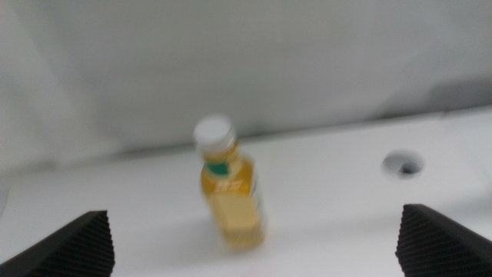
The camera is 425 millimetres above the work surface.
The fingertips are 318 millimetres off the work surface.
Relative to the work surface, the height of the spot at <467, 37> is 99 millimetres.
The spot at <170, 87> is 118 millimetres above the work surface.
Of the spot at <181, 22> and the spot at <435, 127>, the spot at <435, 127> is lower.
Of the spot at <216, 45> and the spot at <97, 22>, the spot at <97, 22> is higher.
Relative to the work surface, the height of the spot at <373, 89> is 34 millimetres.
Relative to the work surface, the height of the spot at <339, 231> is 0 millimetres.
